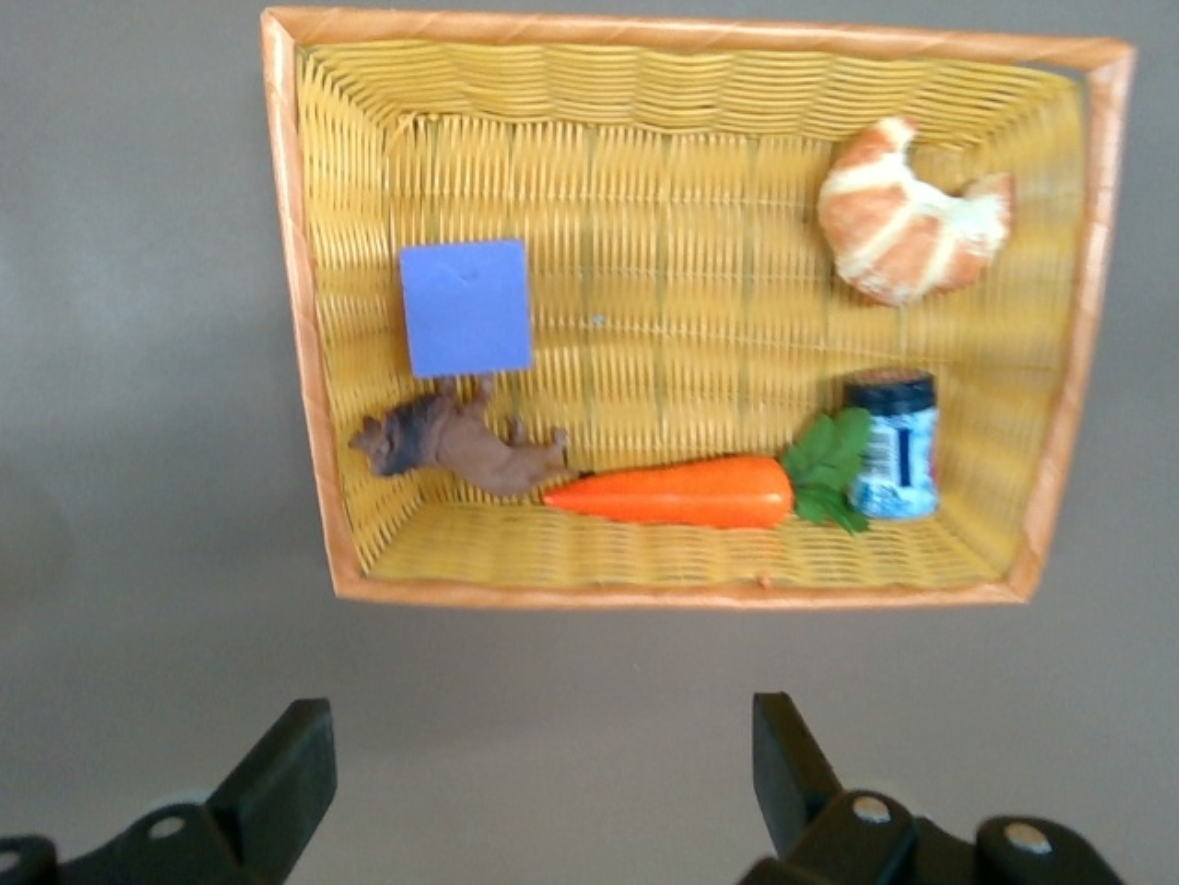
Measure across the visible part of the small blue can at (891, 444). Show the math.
Actual size: about 7.8 cm
Endpoints: (891, 381), (893, 519)
Apparent size = sqrt((893 - 891)^2 + (519 - 381)^2) = 138 px
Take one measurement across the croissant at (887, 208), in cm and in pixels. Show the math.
Actual size: about 9.5 cm
Endpoints: (827, 177), (990, 263)
Apparent size = sqrt((990 - 827)^2 + (263 - 177)^2) = 184 px
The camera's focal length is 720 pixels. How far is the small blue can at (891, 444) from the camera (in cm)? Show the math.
Distance = focal length * actual size / apparent size = 720 * 7.8 / 138 = 40.7 cm
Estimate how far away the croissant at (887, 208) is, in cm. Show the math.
Distance = focal length * actual size / apparent size = 720 * 9.5 / 184 = 37.2 cm
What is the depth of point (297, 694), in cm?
46.6
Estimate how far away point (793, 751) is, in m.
0.123
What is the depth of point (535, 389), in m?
0.424
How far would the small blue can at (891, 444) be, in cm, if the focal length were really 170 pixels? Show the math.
Distance = focal length * actual size / apparent size = 170 * 7.8 / 138 = 9.6 cm
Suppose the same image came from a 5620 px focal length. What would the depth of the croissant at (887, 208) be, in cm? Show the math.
Distance = focal length * actual size / apparent size = 5620 * 9.5 / 184 = 290.2 cm
